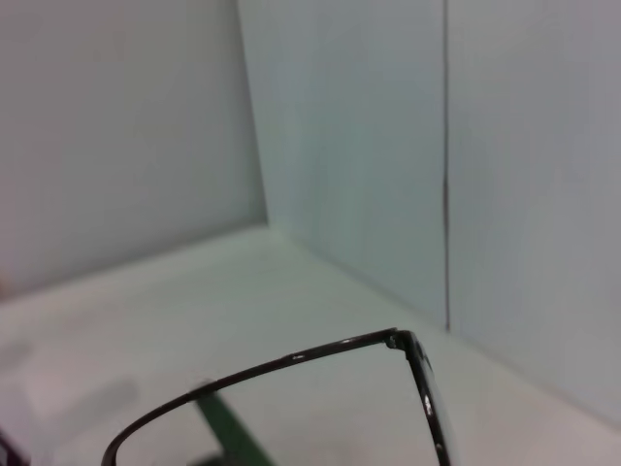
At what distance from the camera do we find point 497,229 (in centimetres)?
49.1

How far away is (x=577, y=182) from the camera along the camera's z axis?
0.413 metres

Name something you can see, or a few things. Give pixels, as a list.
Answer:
- green case (228, 427)

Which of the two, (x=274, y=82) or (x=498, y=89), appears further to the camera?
(x=274, y=82)

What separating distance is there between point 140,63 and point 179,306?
1.052 ft

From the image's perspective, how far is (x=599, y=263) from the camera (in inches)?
16.47

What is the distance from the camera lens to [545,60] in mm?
406

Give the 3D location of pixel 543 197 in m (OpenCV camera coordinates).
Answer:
(0.169, -0.028, 0.441)

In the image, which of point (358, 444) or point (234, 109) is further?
point (234, 109)

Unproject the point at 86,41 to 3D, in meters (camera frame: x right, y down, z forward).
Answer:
(-0.280, -0.235, 0.721)

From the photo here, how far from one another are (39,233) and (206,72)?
307 mm

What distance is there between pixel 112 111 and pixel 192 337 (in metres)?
0.334

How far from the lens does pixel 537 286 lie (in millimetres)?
475

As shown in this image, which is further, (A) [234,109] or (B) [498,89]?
(A) [234,109]

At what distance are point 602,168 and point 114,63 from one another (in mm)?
594

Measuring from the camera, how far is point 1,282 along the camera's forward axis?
745 millimetres

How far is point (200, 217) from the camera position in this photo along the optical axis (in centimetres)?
88.1

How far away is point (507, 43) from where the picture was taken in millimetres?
428
